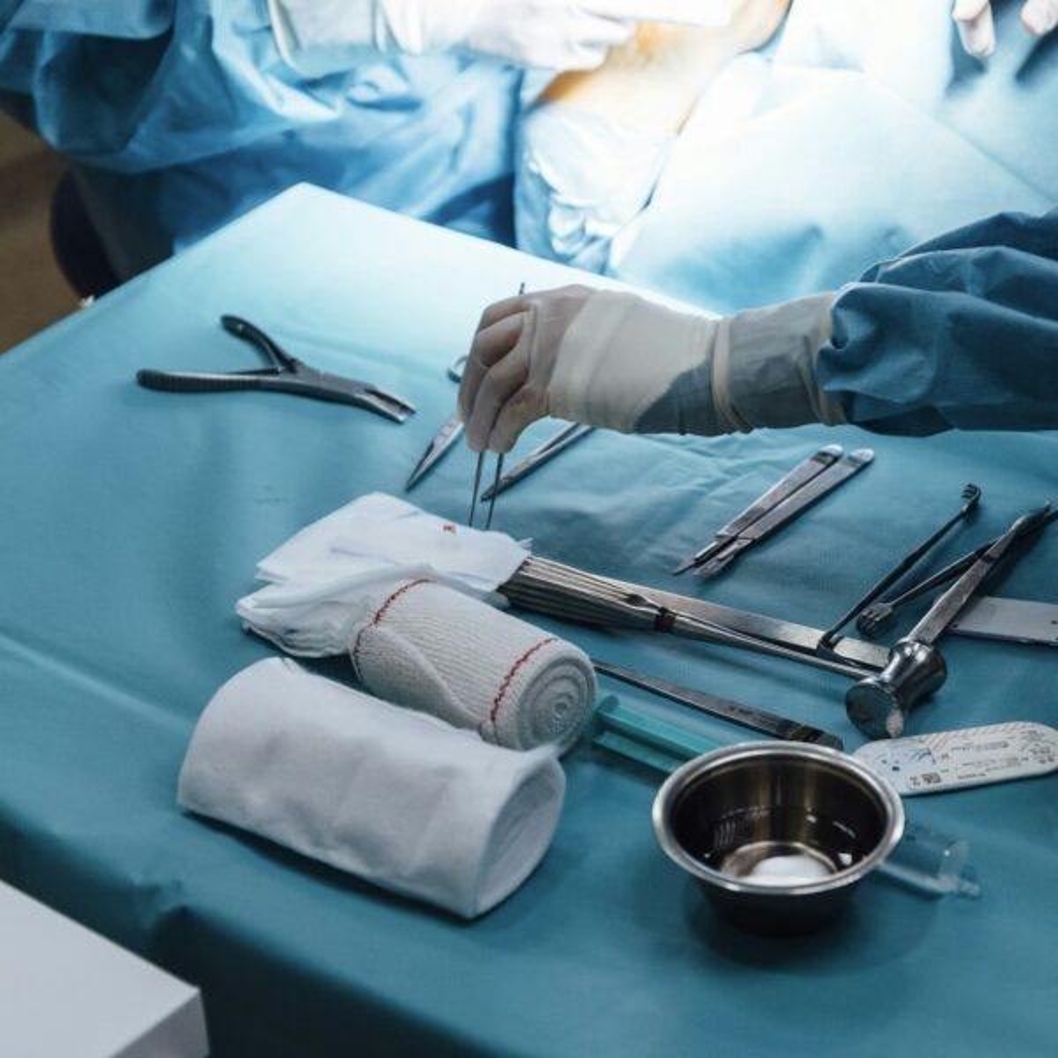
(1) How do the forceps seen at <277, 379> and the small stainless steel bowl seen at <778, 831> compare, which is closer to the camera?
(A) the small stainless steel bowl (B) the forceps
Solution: (A)
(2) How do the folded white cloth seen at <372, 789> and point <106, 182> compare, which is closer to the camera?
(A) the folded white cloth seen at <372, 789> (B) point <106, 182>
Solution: (A)
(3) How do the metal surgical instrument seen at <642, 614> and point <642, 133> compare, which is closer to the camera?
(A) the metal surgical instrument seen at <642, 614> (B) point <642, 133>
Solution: (A)
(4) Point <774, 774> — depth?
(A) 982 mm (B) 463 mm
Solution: (A)
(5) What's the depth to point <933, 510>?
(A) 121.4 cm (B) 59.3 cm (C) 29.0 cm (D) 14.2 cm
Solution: (A)
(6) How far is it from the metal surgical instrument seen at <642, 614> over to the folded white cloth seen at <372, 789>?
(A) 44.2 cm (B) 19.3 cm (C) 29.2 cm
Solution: (B)
